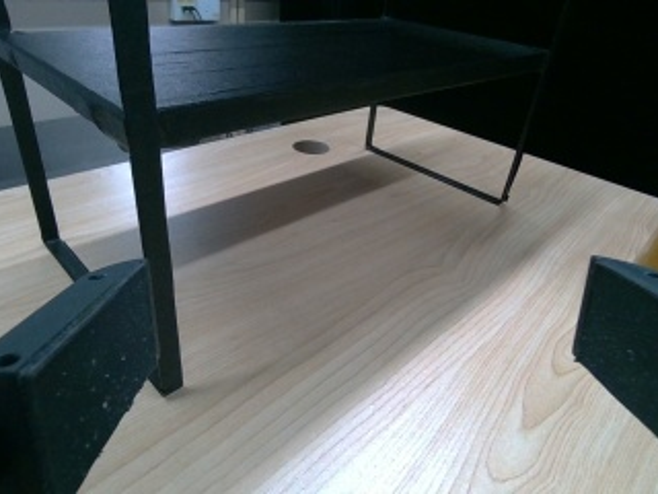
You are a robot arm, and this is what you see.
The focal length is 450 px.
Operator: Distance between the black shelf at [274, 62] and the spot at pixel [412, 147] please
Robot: I'd say 50.7 cm.
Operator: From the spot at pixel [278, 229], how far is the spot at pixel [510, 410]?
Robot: Just about 29.3 cm.
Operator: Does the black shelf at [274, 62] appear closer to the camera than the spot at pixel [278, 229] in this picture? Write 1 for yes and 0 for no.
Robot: 1
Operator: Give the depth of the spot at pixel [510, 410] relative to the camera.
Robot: 31.8 cm from the camera.
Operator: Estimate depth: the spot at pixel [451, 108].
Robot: The camera is 119.8 cm from the spot at pixel [451, 108].
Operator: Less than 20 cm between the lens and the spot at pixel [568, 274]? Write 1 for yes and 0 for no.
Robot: 0
